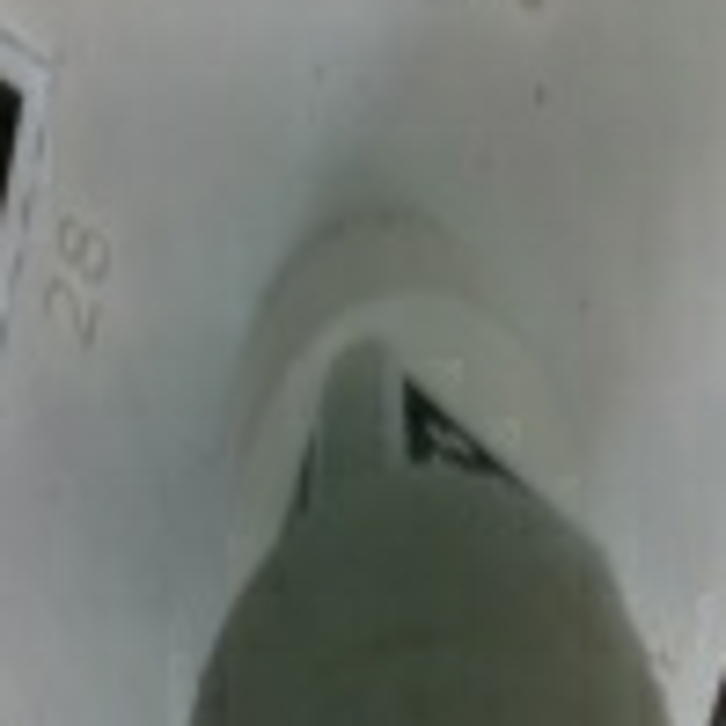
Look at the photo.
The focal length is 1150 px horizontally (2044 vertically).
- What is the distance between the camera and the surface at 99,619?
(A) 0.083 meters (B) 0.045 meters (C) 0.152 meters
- (C) 0.152 meters
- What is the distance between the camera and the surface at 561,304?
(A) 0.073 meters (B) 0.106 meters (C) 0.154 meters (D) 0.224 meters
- (C) 0.154 meters
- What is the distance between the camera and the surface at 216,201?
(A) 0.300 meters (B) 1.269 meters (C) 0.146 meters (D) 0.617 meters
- (C) 0.146 meters
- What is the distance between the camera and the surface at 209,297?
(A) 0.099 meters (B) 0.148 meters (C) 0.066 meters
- (B) 0.148 meters
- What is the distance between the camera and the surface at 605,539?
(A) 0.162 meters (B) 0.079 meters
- (A) 0.162 meters
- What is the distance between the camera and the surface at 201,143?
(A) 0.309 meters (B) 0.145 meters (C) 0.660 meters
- (B) 0.145 meters
